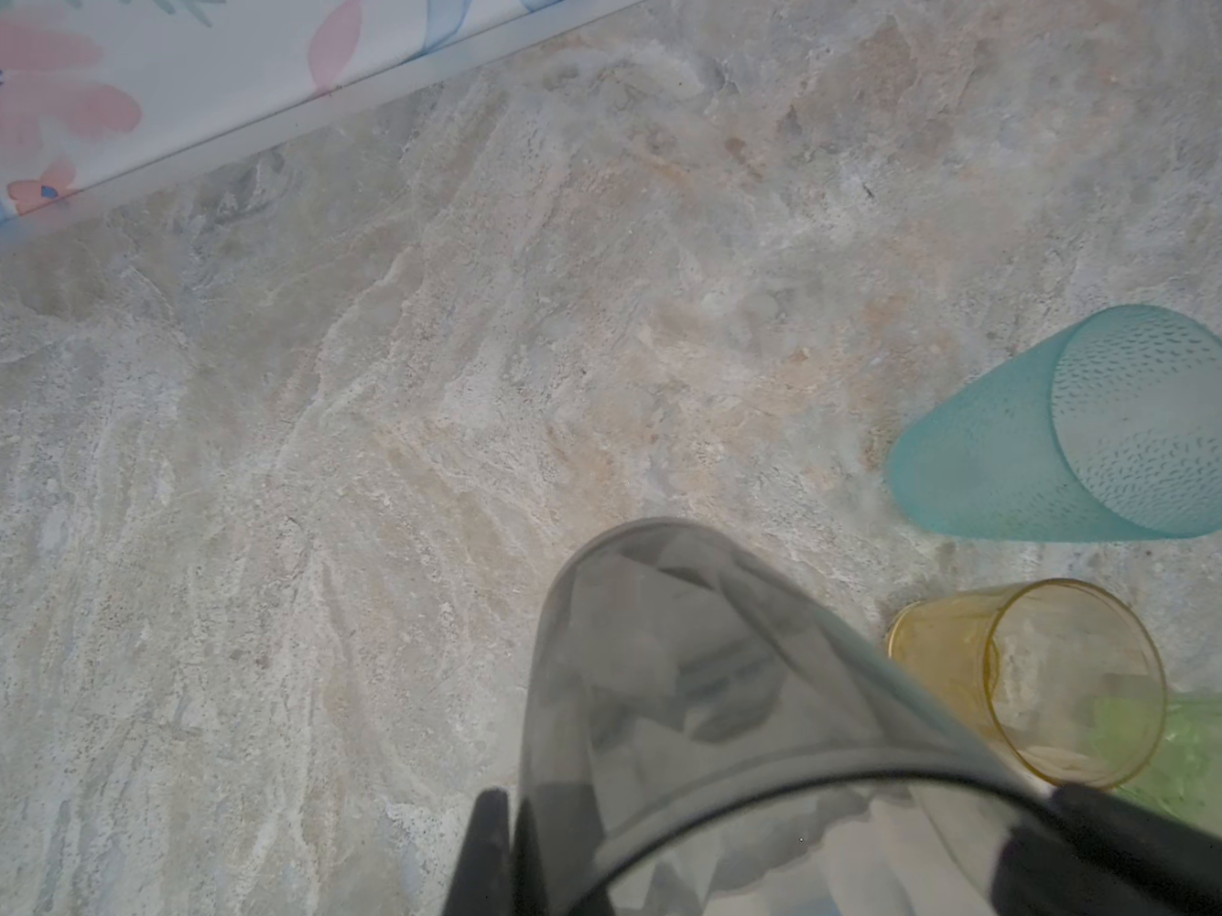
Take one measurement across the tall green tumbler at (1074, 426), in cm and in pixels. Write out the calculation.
True size ≈ 7.5 cm
Opposite edges: (1070, 327), (1079, 540)
Size in pixels = √((1079 - 1070)² + (540 - 327)²) = 213 px
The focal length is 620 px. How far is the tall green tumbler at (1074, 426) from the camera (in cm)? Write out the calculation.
Distance from the camera = focal length × true size / size in pixels = 620 × 7.5 / 213 = 21.8 cm
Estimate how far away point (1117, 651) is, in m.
0.257
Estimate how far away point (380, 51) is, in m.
0.370
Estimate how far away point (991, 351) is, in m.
0.348
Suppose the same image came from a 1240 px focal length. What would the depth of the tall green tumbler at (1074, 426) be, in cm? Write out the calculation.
Distance from the camera = focal length × true size / size in pixels = 1240 × 7.5 / 213 = 43.7 cm
